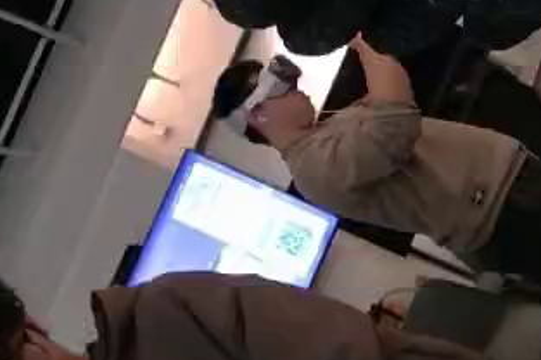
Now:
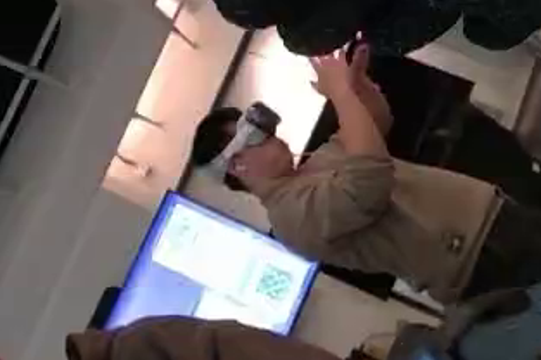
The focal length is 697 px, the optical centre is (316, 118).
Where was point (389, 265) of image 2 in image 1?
[411, 217]
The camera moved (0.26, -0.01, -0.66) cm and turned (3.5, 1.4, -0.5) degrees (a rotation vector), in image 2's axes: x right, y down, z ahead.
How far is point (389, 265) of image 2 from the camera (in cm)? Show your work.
In image 1: (411, 217)
Lens distortion: small
With the camera's turn undone = (411, 217) rotated by (-3.5, -1.4, 0.5) degrees = (394, 261)
Shift in x = 394 - 389 = 5 px, too small to triangulate
Depth: about 131.6 cm
